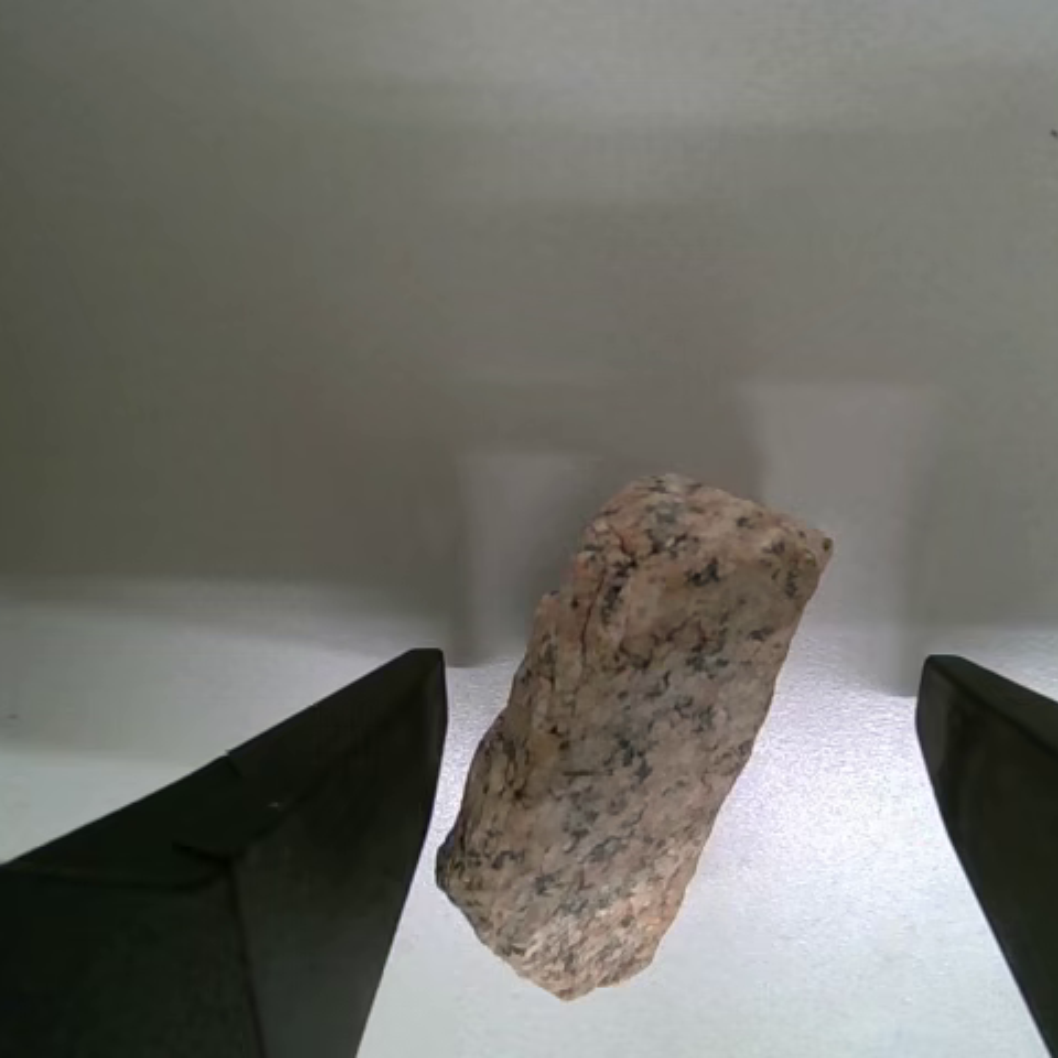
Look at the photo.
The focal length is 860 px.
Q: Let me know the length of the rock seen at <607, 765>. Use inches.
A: 2 inches
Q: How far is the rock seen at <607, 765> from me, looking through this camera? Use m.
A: 0.08 metres
